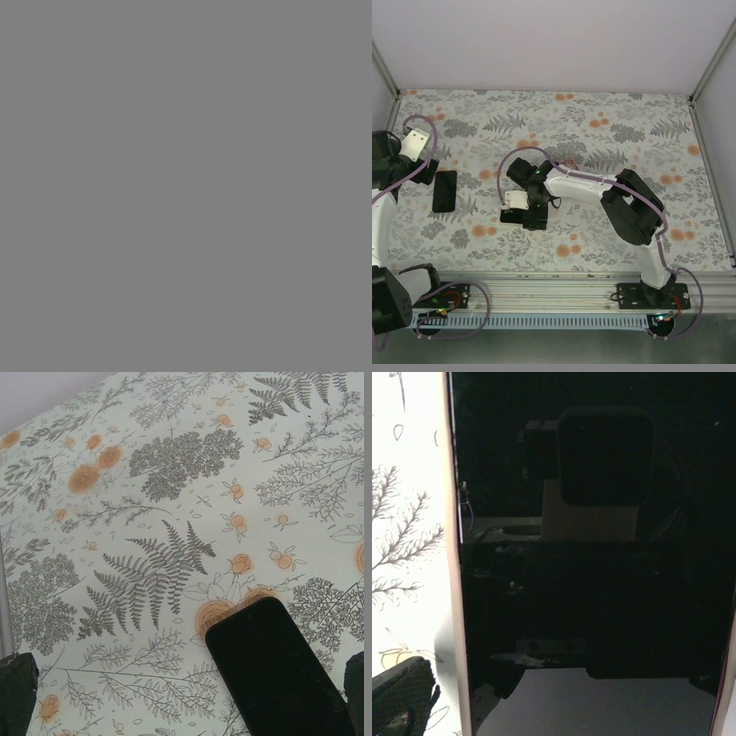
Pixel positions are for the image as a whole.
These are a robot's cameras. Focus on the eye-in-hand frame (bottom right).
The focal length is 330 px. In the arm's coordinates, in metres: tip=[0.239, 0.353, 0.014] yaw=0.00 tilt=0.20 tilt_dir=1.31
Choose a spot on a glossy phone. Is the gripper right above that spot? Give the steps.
Glossy phone: at (603, 538)
Going straight down, the gripper lands at: (590, 664)
Error right in the picture ≈ 0.004 m
Error up in the picture ≈ 0.039 m
Picture right, in the arm's axes = (cos(yaw), sin(yaw)) = (cos(0.00), sin(0.00)) = (1.000, 0.000)
Picture up, in the arm's axes = (-sin(yaw), cos(yaw)) = (0.000, 1.000)
Move = error right × picture right + error up × picture up = 0.004 × (1.000, 0.000) + 0.039 × (0.000, 1.000) = (0.004, 0.039) m
Goal = tip + move = (0.239, 0.353) + (0.004, 0.039) = (0.243, 0.392) m
Distance to move = √(0.004² + 0.039²) = 0.039 m
Lined up (within 0.02 m)? 0.039 ≥ 0.02, so no
